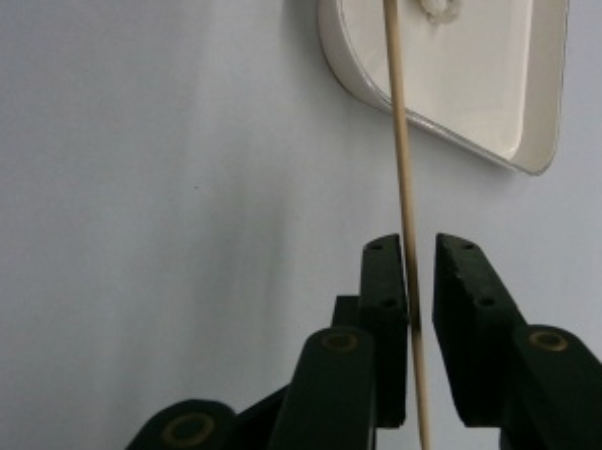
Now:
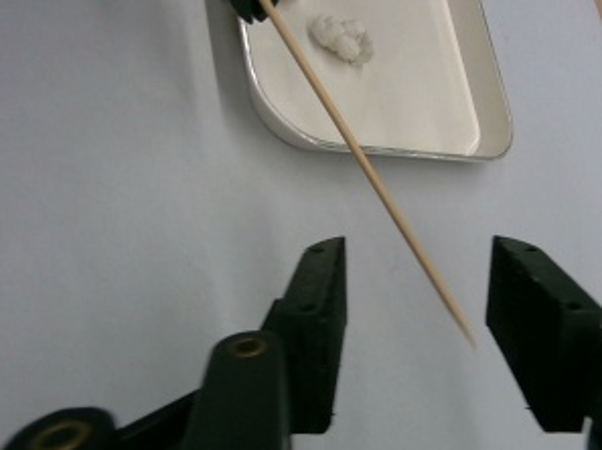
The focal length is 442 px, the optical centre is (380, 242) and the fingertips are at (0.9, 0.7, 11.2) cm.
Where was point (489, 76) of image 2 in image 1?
[551, 86]
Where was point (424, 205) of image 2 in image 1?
[447, 197]
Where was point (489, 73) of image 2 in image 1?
[552, 84]
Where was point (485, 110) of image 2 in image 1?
[534, 119]
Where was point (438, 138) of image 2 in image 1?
[483, 132]
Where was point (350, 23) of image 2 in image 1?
out of view
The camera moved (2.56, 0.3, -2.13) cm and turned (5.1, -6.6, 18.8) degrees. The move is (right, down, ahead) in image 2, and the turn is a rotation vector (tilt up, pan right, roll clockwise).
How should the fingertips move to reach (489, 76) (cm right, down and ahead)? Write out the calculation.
Match in image 1: (551, 86)
Lens distortion: small
Corrected for the turn = (551, 86) rotated by (-5.1, 6.6, -18.8) degrees = (550, 67)
Disparity in x = 550 − 489 = 61 px
Pixels from centre = 550 − 380 = 170 px
Depth = (focal length × move right − pixels from centre × move ahead) ÷ disparity = (442 × 2.56 − 170 × (-2.13)) ÷ 61 = (1131.52 − (-362.1)) ÷ 61 = 1493.62 ÷ 61 = 24.5 cm
Right of the camera ≈ 6.1 cm
Down from the camera ≈ -9.3 cm
Offset = (right, down, depth) − fingertips = (6.1, -9.3, 24.5) − (0.9, 0.7, 11.2) = (5.2, -10.0, 13.3) cm
If I closed now, would that point be between the fingertips? no
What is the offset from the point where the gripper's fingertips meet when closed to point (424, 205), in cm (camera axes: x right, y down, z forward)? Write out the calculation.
Match in image 1: (447, 197)
Lens distortion: small
Corrected for the turn = (447, 197) rotated by (-5.1, 6.6, -18.8) degrees = (487, 207)
Disparity in x = 487 − 424 = 63 px
Pixels from centre = 487 − 380 = 107 px
Depth = (focal length × move right − pixels from centre × move ahead) ÷ disparity = (442 × 2.56 − 107 × (-2.13)) ÷ 63 = (1131.52 − (-227.91)) ÷ 63 = 1359.43 ÷ 63 = 21.6 cm
Right of the camera = (x − centre x) × depth ÷ focal length = (424 − 380) × 21.6 ÷ 442 = 2.2 cm
Down from the camera = (y − centre y) × depth ÷ focal length = (205 − 242) × 21.6 ÷ 442 = -1.8 cm
Offset = (right, down, depth) − fingertips = (2.2, -1.8, 21.6) − (0.9, 0.7, 11.2) = (1.3, -2.5, 10.4) cm
If I closed now, would that point be between the fingertips? no
